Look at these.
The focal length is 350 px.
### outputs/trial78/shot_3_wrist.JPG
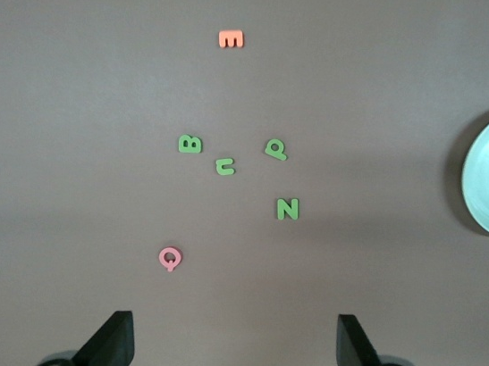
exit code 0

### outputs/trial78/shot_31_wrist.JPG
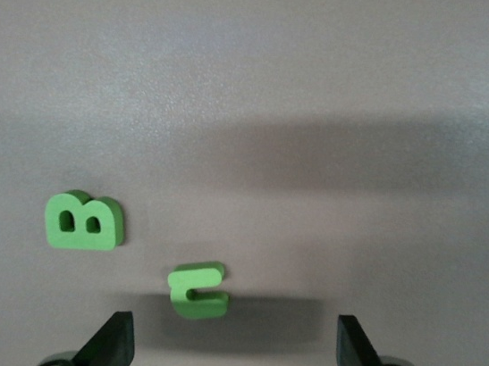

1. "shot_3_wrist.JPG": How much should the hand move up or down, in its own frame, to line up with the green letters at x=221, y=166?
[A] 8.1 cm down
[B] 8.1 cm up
[B]
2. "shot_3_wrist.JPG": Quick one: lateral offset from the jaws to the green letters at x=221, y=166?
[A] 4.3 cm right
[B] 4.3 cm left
[B]
